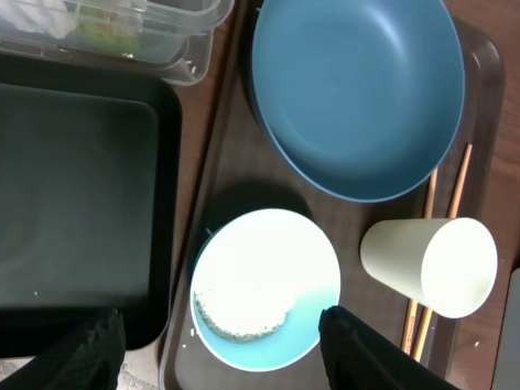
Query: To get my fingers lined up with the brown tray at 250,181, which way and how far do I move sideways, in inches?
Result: Right: 1.0 in.
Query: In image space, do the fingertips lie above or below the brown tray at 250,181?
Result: Below.
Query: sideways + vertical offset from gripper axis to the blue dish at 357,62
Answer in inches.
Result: Right: 5.0 in, up: 1.6 in.
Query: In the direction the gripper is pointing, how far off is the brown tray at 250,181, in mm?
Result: Approximately 211 mm.
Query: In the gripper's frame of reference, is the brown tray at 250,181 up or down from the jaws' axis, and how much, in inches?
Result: Down: 1.9 in.
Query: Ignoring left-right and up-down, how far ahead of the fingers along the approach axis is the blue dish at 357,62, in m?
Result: Approximately 0.282 m.
